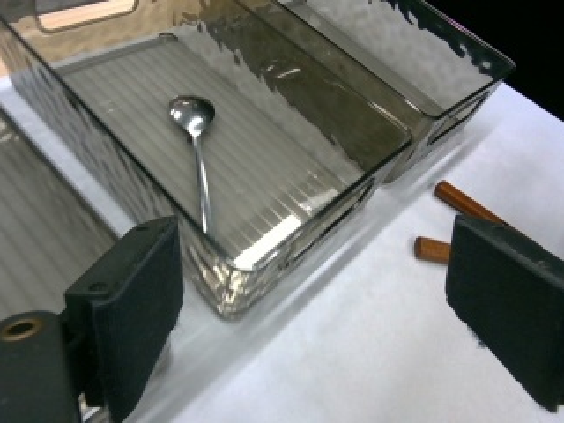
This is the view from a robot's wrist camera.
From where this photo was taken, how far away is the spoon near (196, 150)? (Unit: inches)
11.8 in.
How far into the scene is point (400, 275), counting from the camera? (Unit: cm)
27.9 cm.
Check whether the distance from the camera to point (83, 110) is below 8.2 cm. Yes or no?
No.
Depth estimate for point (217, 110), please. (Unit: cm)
33.3 cm.
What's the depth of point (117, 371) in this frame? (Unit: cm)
6.8 cm.
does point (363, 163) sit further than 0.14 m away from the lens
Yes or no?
Yes.
